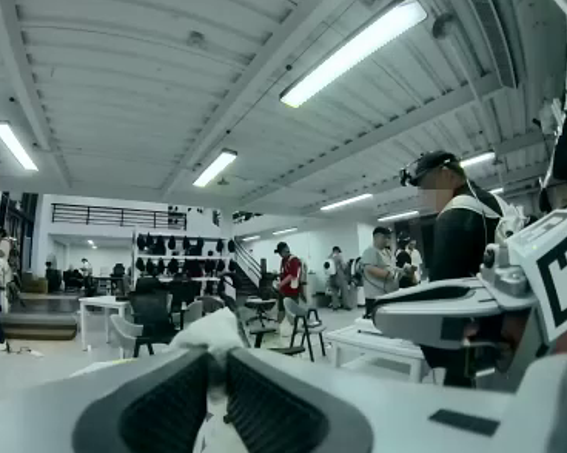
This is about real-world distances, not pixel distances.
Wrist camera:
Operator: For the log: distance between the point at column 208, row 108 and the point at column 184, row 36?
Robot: 3.0 feet
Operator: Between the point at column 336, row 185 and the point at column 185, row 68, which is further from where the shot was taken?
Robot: the point at column 336, row 185
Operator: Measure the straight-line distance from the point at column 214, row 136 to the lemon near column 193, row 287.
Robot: can't see any lemon
